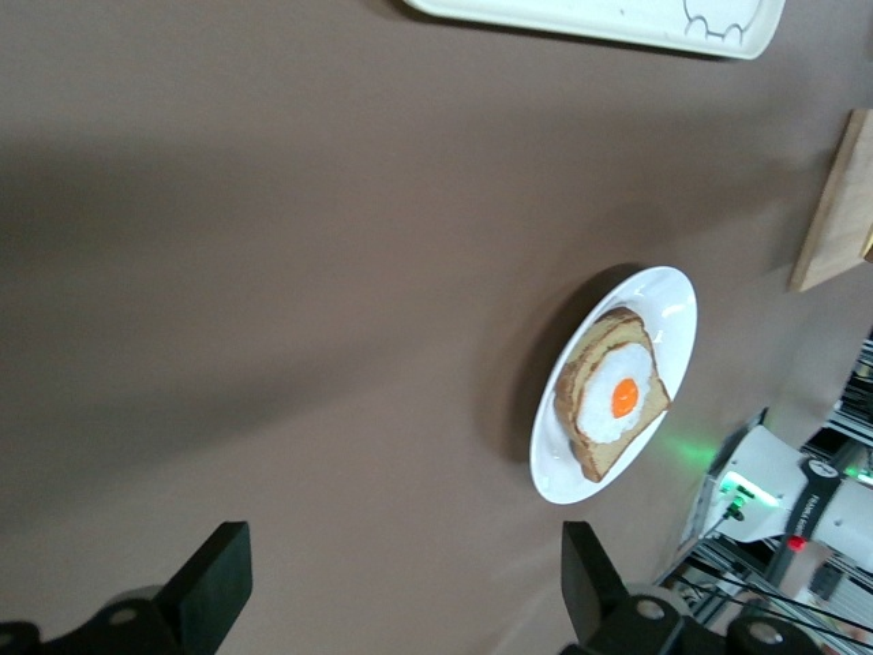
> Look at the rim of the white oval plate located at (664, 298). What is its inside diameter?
8.1 in.
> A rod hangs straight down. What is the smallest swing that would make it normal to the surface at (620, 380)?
24°.
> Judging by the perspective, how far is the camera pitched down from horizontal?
44°.
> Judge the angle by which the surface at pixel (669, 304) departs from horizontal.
27°.
